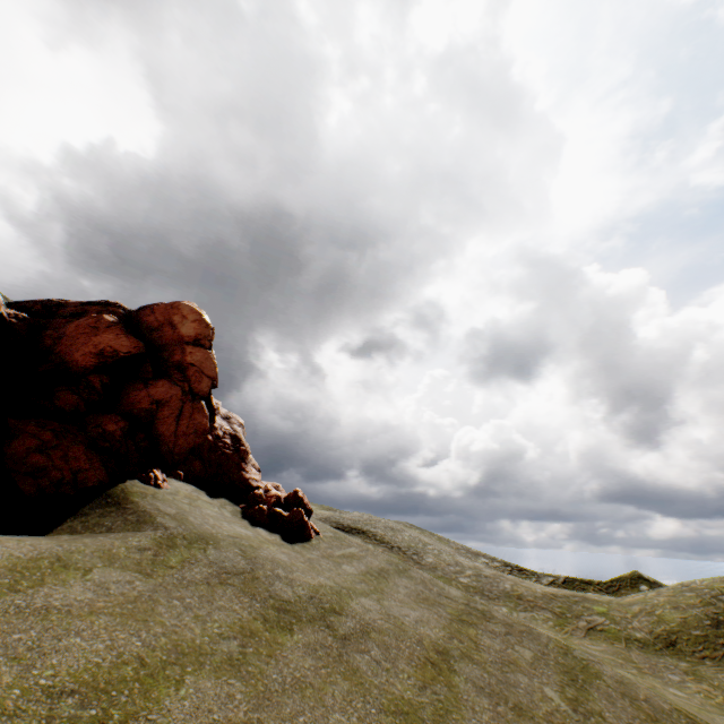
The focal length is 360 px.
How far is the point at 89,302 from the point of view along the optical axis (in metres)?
16.7

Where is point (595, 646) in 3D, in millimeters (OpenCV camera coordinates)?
(13642, 16615, 21141)

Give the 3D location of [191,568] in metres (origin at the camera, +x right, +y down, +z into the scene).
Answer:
(-4.14, 5.03, 8.81)

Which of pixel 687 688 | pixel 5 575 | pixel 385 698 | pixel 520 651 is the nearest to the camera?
pixel 5 575

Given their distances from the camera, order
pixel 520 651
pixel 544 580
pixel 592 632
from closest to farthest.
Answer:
pixel 520 651, pixel 592 632, pixel 544 580

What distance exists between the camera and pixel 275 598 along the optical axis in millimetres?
8992

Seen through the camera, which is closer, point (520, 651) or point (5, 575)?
point (5, 575)

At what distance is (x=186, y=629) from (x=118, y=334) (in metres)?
12.3

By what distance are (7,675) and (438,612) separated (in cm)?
1107

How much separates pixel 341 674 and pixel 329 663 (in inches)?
12.9

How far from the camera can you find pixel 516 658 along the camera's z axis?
10609mm

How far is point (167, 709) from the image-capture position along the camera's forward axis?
16.6ft

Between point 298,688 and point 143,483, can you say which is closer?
point 298,688

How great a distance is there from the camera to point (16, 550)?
7121 millimetres

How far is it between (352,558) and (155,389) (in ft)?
34.5

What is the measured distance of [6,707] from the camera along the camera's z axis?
411 cm

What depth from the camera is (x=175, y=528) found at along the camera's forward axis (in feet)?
33.3

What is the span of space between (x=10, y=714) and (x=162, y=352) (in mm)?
14177

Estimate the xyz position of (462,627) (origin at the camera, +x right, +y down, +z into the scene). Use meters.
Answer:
(3.17, 8.41, 11.48)

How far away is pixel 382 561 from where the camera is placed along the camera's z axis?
14.9 metres

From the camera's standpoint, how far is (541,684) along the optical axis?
31.9ft

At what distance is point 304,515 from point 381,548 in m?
21.5

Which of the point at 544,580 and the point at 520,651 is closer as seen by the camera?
the point at 520,651
